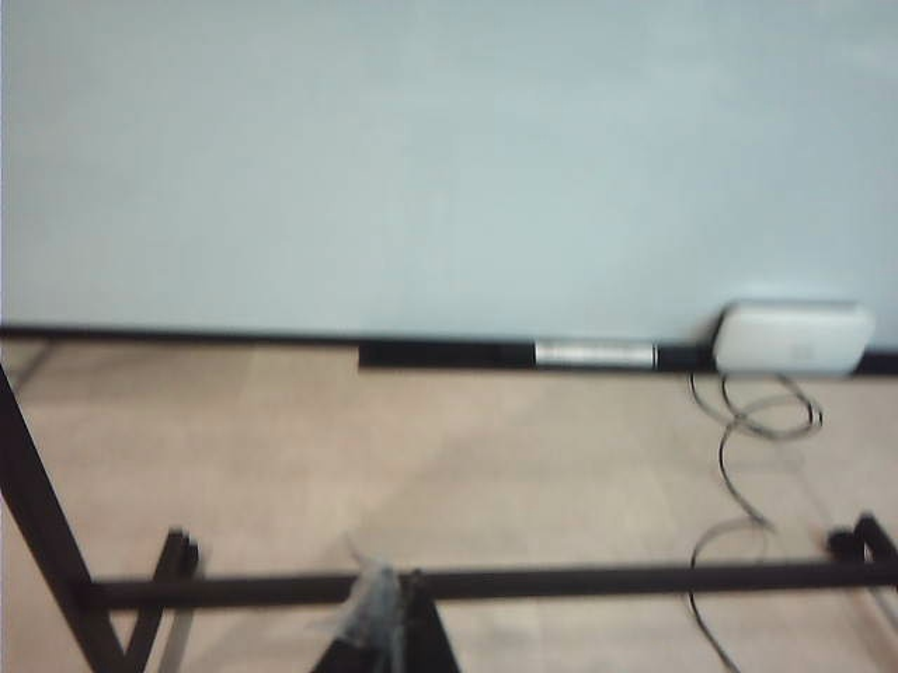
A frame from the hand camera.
Which direction and how far sideways to align the fingertips with the whiteboard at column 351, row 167?
[A] right 73 mm
[B] left 73 mm
=> B
How far in front of the end effector tip, along its axis, is the whiteboard?
[A] 391 mm
[B] 179 mm
=> A
